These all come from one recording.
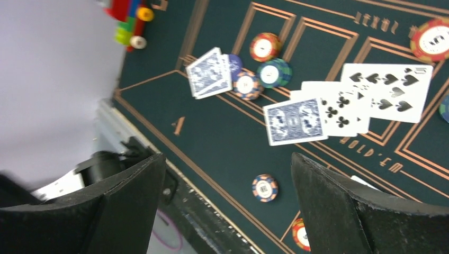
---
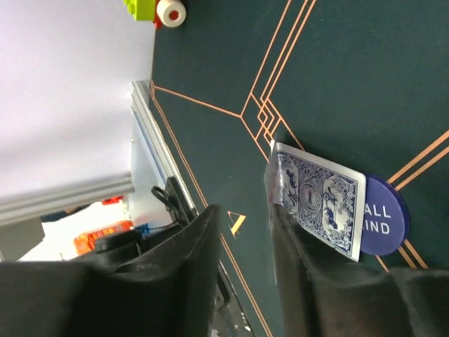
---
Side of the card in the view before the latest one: right.
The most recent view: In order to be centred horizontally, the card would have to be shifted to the left.
